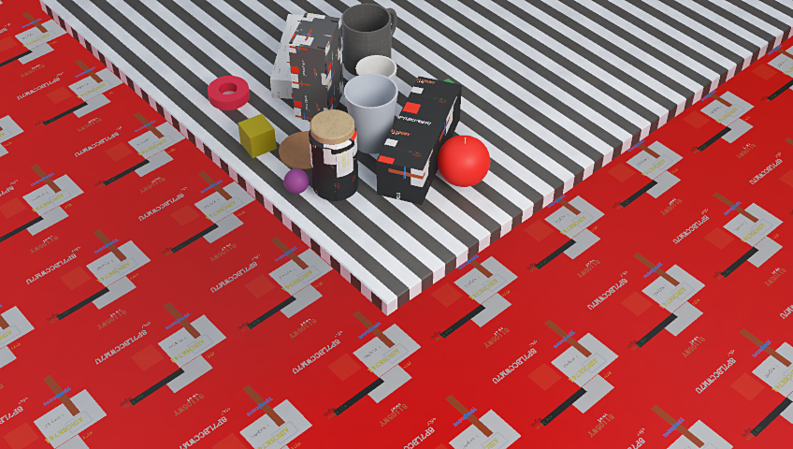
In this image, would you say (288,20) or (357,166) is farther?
(288,20)

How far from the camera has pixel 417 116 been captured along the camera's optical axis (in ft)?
5.782

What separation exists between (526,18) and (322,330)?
3.183 ft

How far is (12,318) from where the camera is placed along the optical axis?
268.8cm

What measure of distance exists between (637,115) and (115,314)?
1426mm

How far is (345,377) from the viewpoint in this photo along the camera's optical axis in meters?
2.567

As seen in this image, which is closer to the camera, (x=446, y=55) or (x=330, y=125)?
(x=330, y=125)

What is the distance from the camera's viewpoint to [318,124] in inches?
65.30

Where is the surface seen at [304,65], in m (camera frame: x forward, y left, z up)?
(1.783, 0.149, 0.258)

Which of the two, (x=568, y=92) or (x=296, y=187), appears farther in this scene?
(x=568, y=92)

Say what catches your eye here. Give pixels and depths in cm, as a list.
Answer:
- cube [257,136]: 178.0 cm
- box [418,140]: 172.3 cm

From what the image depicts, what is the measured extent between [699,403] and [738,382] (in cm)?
11.8

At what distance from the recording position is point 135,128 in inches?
124.63

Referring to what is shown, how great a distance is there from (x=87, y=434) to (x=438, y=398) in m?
0.790

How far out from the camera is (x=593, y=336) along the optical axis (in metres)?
2.649

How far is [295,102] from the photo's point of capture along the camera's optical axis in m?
1.847

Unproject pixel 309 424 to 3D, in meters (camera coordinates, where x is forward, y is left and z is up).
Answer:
(2.479, 0.196, -0.449)

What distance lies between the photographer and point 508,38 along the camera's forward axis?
2.026m
